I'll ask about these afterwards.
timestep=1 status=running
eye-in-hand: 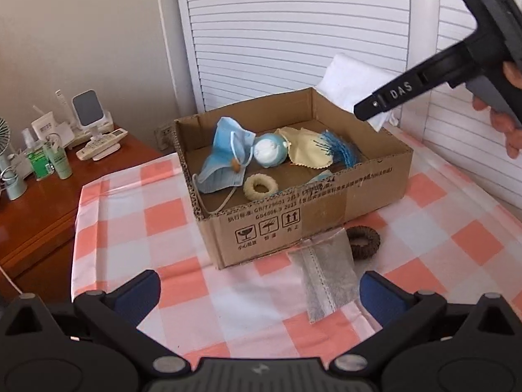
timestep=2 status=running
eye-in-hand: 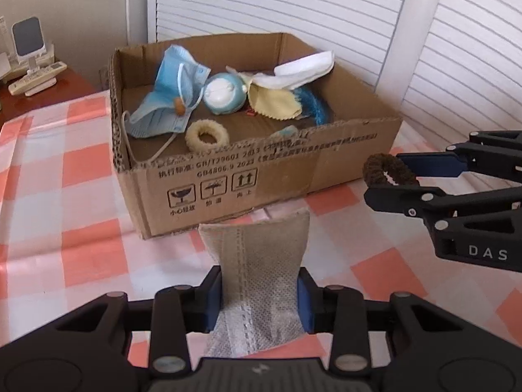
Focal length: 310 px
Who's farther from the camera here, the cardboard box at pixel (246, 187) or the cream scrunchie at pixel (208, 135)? the cream scrunchie
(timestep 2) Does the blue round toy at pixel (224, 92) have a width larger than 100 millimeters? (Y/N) N
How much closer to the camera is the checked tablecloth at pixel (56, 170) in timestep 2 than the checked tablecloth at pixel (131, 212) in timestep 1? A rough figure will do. 132 millimeters
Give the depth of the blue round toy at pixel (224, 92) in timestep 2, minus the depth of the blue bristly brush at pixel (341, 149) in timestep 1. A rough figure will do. -100 millimeters
